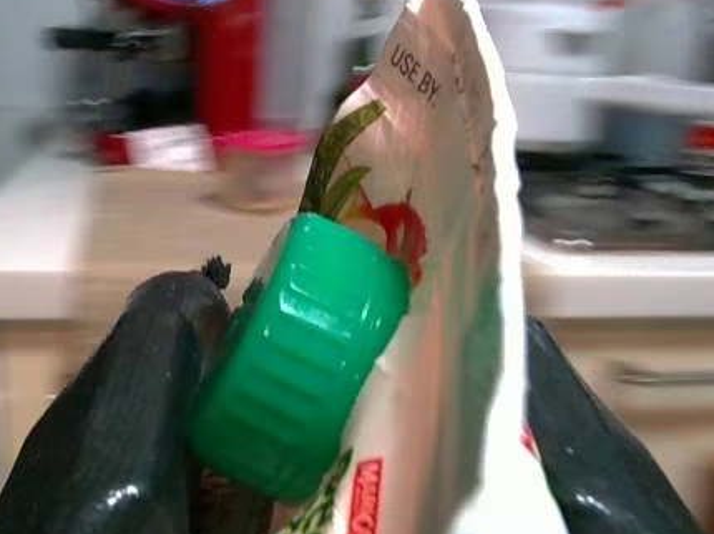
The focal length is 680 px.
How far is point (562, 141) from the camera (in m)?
0.816
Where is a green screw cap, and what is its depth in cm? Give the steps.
Location: (312, 324)
Opposite edges: (239, 482), (357, 233)
Span in the image = sqrt((357 - 239)**2 + (482 - 233)**2) = 276 px
Physical span ~ 2.8 cm
Depth = focal length * physical span / span in the image = 680 * 2.8 / 276 = 6.9 cm
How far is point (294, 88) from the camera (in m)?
0.803
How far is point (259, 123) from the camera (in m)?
0.795
